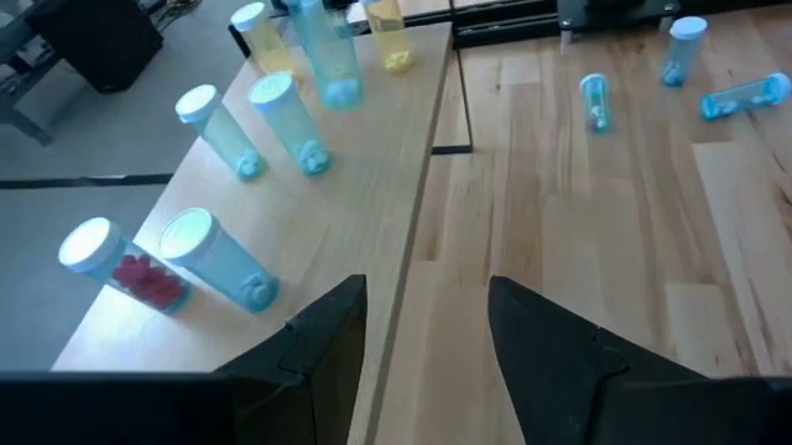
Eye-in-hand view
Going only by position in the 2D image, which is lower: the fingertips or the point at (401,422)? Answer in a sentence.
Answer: The point at (401,422) is lower in the 2D image.
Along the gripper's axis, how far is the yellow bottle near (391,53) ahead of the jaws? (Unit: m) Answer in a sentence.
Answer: The approach-axis offset between the TCP and the yellow bottle near (391,53) is 0.221 m.
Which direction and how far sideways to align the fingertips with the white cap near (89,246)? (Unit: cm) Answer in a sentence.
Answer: The lateral offset of the white cap near (89,246) from the gripper fingertips is 15.2 cm to the left.
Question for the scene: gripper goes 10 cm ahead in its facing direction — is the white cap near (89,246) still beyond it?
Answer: nope
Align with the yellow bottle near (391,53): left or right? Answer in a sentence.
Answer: From the hand's current position, the yellow bottle near (391,53) is to the left.
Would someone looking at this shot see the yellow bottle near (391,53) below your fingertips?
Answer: Nope.
